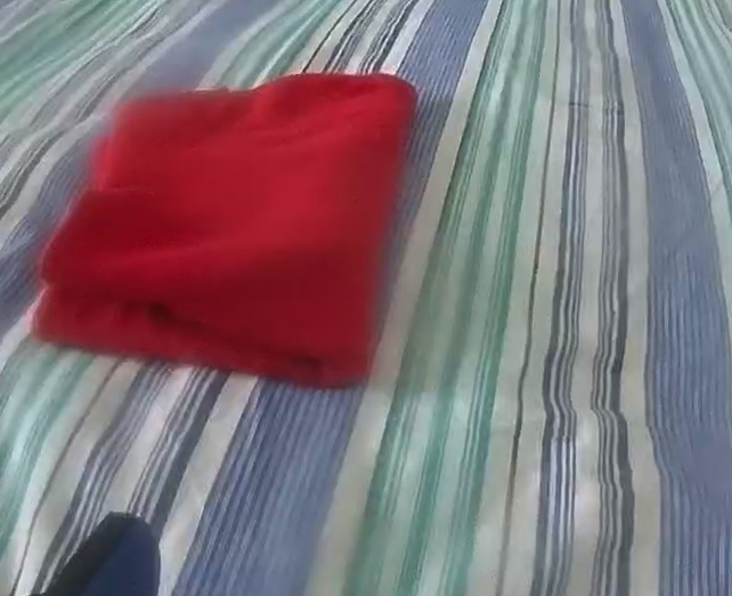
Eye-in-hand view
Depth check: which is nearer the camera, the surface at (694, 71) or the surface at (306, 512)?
The surface at (306, 512).

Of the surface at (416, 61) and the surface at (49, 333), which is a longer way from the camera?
The surface at (416, 61).

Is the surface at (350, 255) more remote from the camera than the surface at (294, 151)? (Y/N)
N.

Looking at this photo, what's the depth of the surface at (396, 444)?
327 mm.

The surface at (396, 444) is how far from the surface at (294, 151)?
201 mm.

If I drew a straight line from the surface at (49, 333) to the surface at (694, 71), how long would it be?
620 mm.

